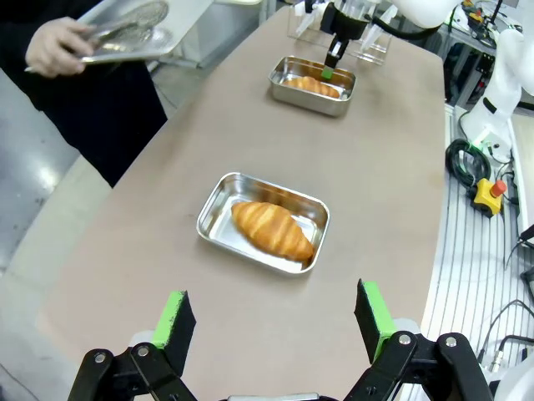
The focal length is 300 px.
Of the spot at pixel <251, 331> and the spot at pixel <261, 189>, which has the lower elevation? The spot at pixel <251, 331>.
